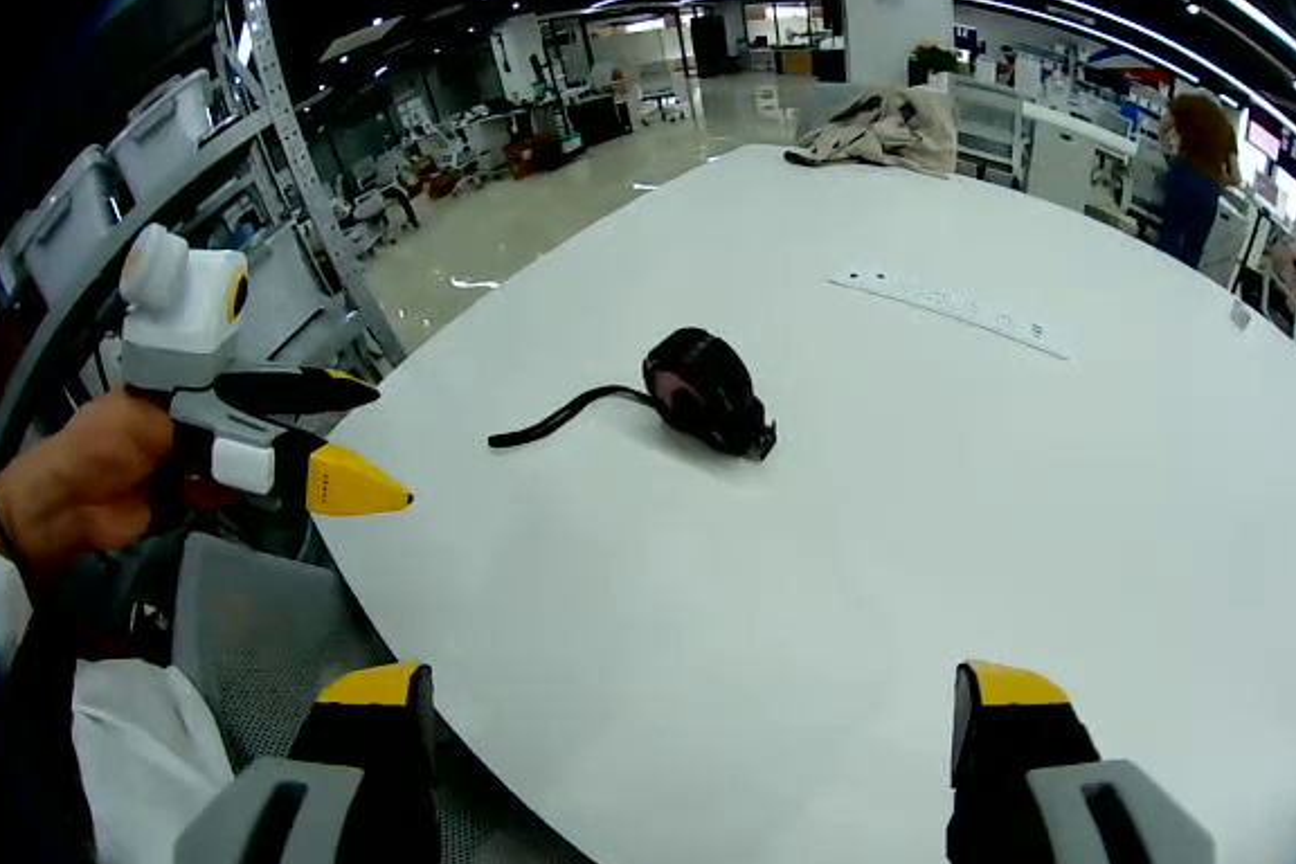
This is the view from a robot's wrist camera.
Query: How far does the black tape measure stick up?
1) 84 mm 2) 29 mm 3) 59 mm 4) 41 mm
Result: 1
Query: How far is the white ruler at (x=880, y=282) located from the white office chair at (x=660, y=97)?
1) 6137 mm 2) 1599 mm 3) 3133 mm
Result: 1
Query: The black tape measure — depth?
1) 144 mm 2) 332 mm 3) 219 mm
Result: 2
